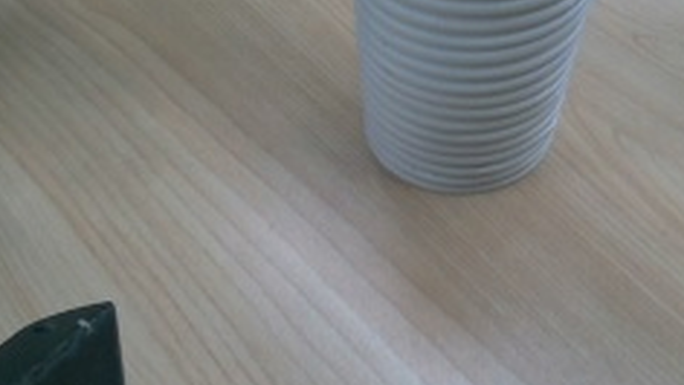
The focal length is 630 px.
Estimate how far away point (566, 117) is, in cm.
24.3
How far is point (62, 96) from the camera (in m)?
0.27
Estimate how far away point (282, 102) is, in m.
0.26
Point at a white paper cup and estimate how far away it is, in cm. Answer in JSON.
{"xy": [470, 7], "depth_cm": 16.1}
